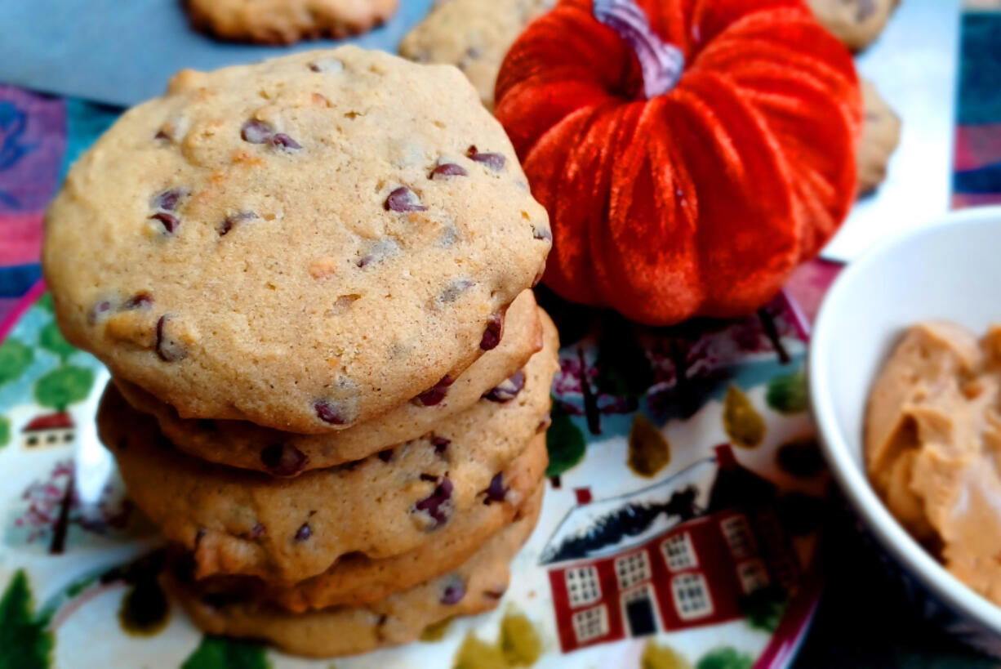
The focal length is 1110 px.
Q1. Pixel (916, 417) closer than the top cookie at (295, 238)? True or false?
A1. False

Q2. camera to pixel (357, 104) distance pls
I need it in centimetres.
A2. Depth: 19 centimetres.

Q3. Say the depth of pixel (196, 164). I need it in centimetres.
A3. I'd say 18 centimetres.

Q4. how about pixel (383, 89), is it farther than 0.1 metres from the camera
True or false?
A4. True

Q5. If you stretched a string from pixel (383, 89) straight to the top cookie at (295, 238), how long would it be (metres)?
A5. Straight line: 0.04 metres.

